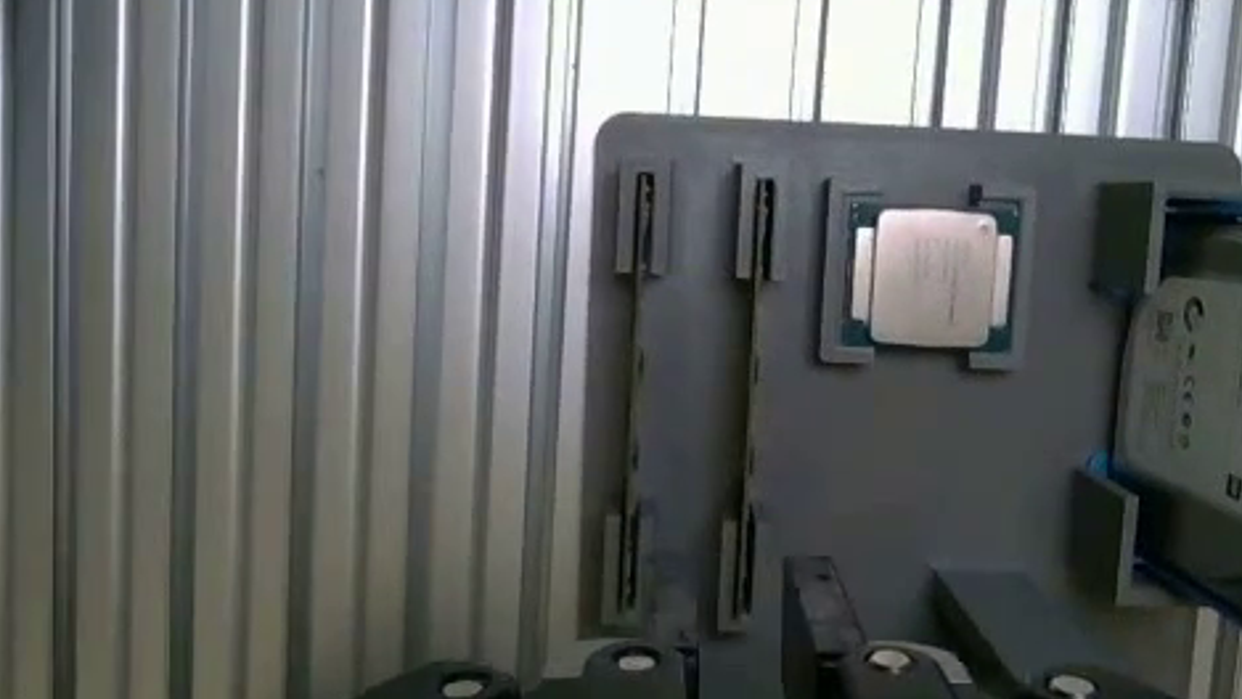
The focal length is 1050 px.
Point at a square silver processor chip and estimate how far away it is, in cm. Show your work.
Position in the image: (936, 255)
Edges: (932, 210), (932, 348)
Span in pixels = 348 - 210 = 138 px
Real span ~ 4.3 cm
Distance from the camera = focal length * real span / span in pixels = 1050 * 4.3 / 138 = 32.7 cm
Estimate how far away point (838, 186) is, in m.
0.322
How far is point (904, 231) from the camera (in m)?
0.321
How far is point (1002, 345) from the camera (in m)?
0.327
